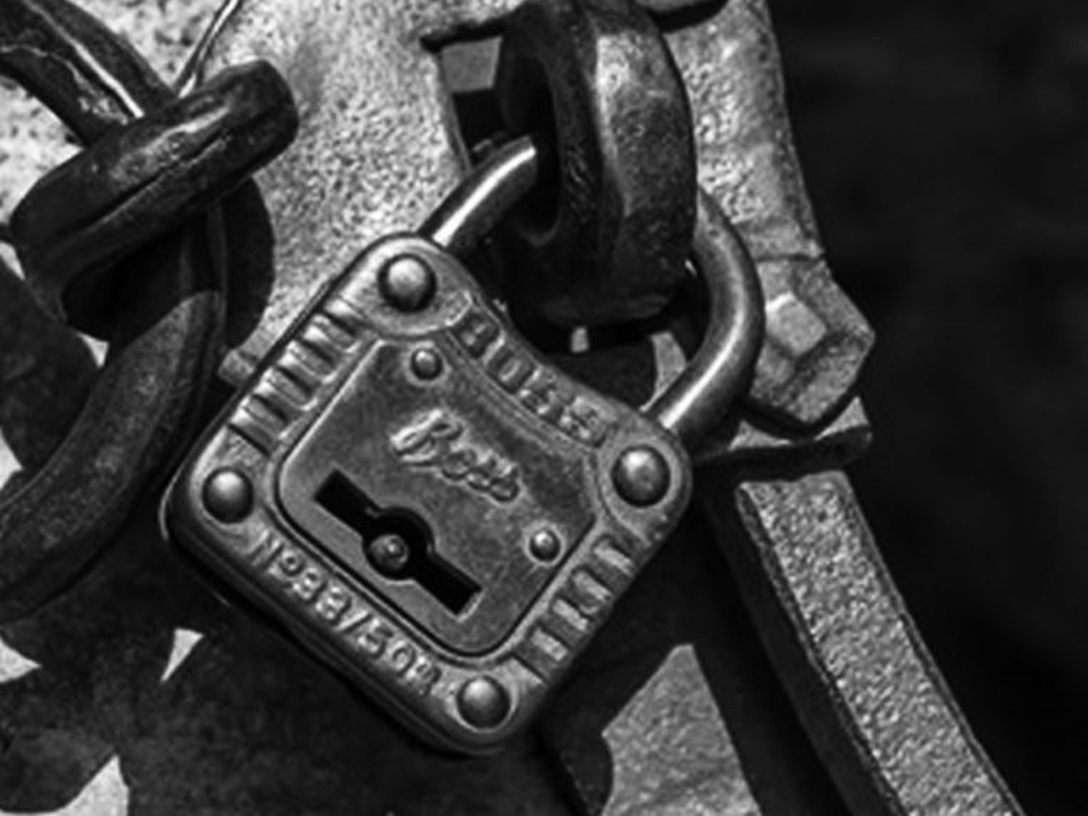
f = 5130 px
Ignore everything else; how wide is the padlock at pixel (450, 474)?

~2.0 inches

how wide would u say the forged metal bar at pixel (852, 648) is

~0.7 inches

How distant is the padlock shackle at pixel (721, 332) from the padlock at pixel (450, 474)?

~1.5 inches

